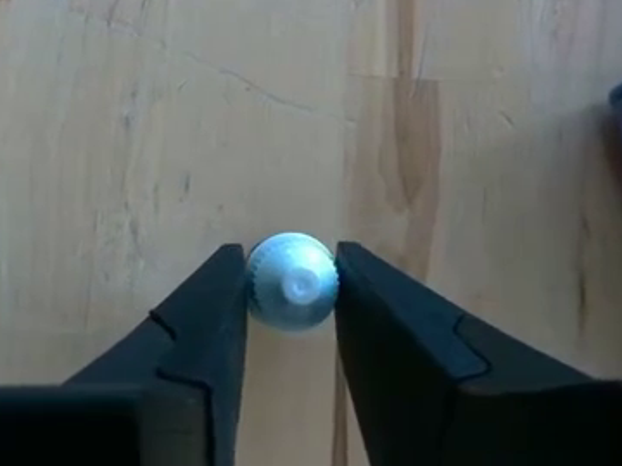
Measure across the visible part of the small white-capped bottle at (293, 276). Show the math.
Real size: about 1.6 cm
Endpoints: (293, 233), (293, 330)
Apparent size = 330 - 233 = 97 px
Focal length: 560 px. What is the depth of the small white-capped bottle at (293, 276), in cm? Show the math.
Distance from the camera = focal length * real size / apparent size = 560 * 1.6 / 97 = 9.2 cm
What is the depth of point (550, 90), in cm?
13.4
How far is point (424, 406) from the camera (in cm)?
6.6
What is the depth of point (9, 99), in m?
0.139
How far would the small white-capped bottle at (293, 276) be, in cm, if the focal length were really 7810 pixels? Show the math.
Distance from the camera = focal length * real size / apparent size = 7810 * 1.6 / 97 = 128.8 cm
